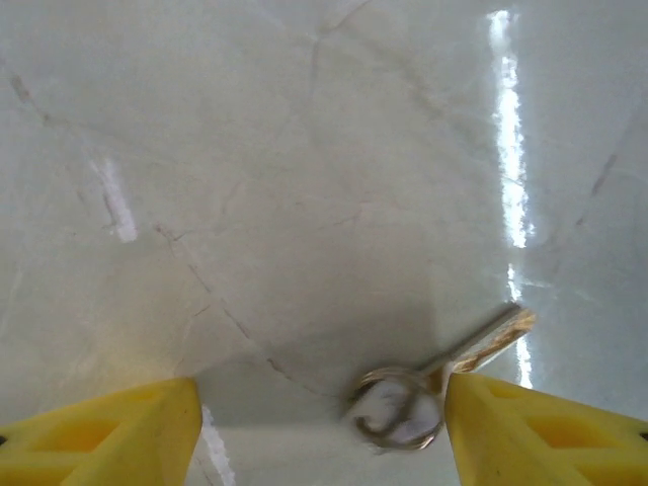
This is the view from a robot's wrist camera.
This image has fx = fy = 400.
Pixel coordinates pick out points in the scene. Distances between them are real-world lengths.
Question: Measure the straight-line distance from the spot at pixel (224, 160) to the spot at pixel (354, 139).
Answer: Approximately 2.6 centimetres.

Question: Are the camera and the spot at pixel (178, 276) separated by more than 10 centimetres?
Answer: No.

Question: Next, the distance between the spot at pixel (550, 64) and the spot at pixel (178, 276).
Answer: Approximately 8.8 centimetres.

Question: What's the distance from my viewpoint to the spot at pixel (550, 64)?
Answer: Approximately 8.0 centimetres.

